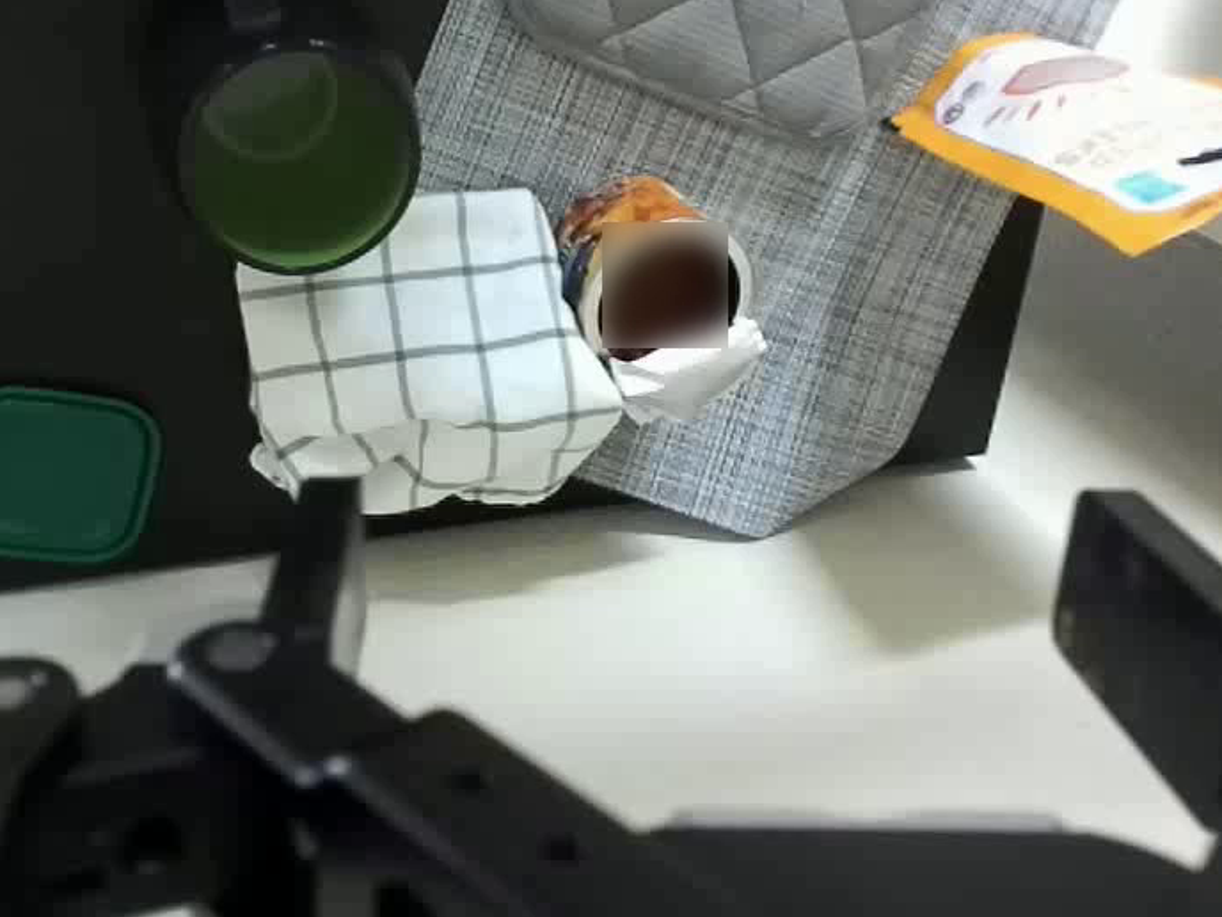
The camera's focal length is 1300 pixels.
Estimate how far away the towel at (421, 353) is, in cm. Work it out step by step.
True size ≈ 14.9 cm
Endpoints: (251, 369), (580, 340)
Size in pixels = √((580 − 251)² + (369 − 340)²) = 330 px
Distance = focal length × true size / size in pixels = 1300 × 14.9 / 330 = 58.7 cm
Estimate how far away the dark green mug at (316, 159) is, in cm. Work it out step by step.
True size ≈ 10.5 cm
Endpoints: (183, 30), (389, 229)
Size in pixels = √((389 − 183)² + (229 − 30)²) = 286 px
Distance = focal length × true size / size in pixels = 1300 × 10.5 / 286 = 47.7 cm
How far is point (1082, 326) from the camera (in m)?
0.90
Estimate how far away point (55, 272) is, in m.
0.58
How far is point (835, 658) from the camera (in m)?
0.64
